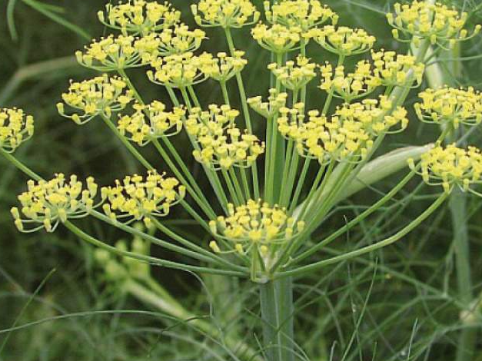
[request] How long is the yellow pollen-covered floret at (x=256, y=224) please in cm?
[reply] 1.5 cm
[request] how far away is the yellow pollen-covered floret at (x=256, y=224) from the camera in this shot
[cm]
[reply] 22.6 cm
